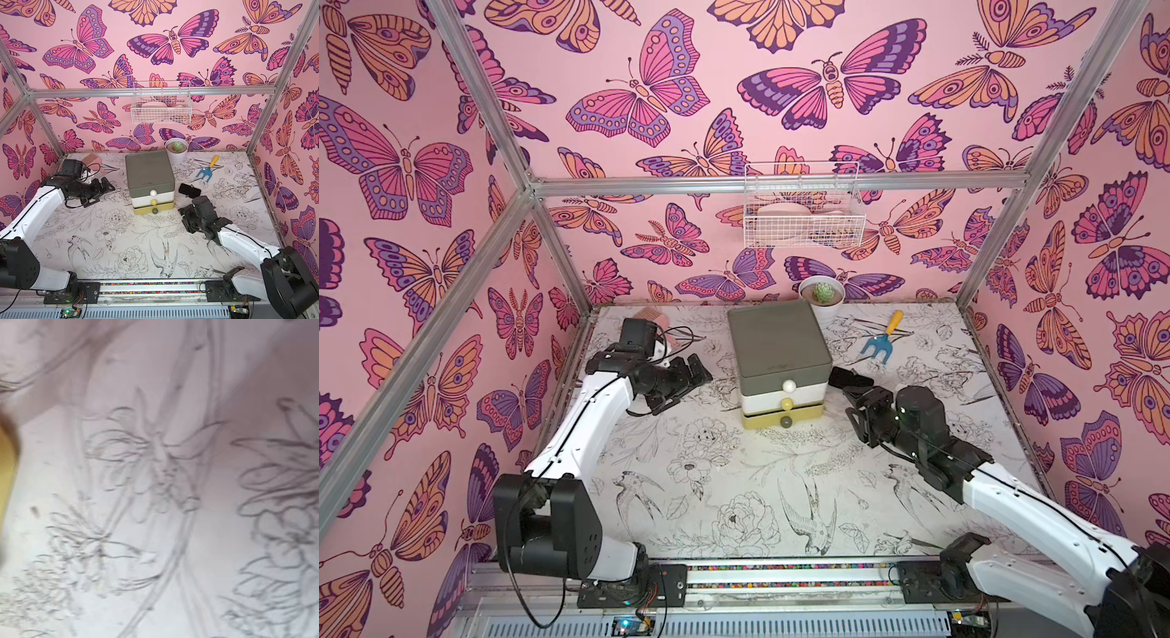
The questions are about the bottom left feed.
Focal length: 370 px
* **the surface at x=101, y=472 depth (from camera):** 14.9 cm
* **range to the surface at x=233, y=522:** 13.1 cm
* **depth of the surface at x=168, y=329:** 11.7 cm
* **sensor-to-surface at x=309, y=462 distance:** 11.5 cm
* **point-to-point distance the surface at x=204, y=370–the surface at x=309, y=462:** 3.5 cm
